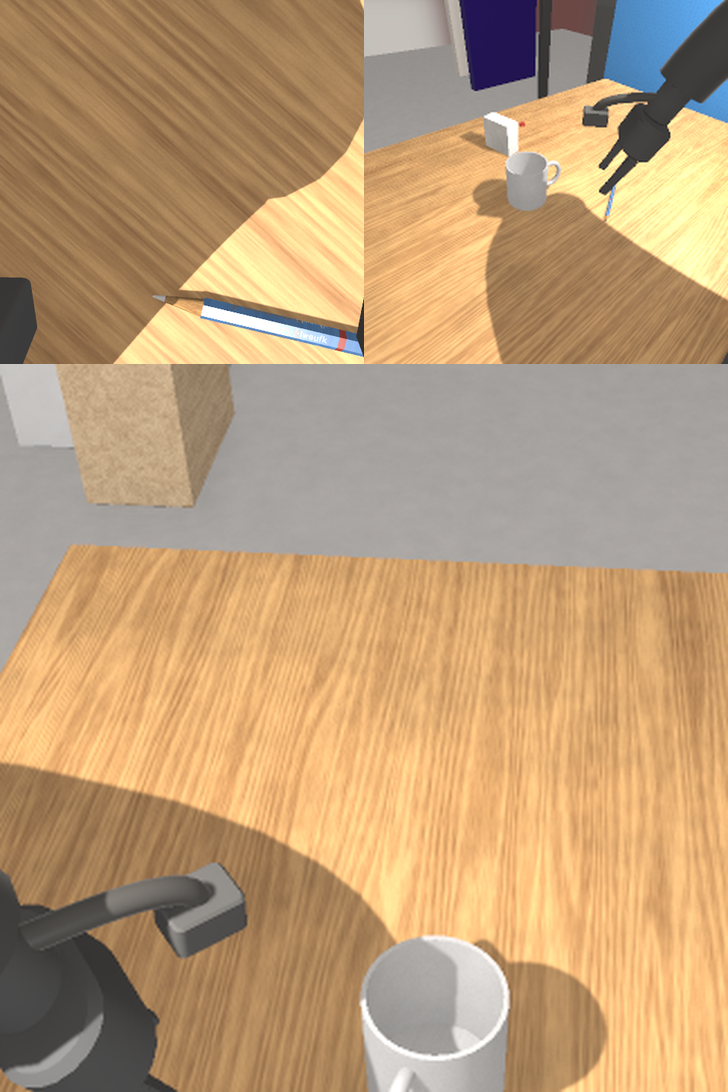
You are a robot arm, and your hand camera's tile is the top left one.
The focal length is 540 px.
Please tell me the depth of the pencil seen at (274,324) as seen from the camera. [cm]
19.6
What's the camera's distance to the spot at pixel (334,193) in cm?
20.1
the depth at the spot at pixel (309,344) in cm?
20.3
